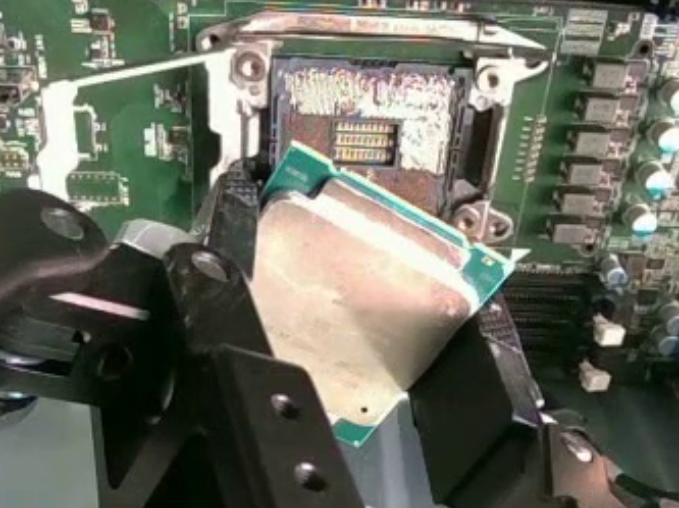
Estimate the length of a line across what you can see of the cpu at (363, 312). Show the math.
Actual span ≈ 3.6 cm
Edges: (255, 249), (434, 354)
Span in the image = √((434 − 255)² + (354 − 249)²) = 208 px
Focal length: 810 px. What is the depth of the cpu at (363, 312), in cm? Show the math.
Depth = focal length × actual span ÷ span in the image = 810 × 3.6 ÷ 208 = 14.0 cm
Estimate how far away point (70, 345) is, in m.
0.111
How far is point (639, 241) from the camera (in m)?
0.270
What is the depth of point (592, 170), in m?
0.249
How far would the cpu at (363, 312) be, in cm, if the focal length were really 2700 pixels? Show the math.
Depth = focal length × actual span ÷ span in the image = 2700 × 3.6 ÷ 208 = 46.7 cm
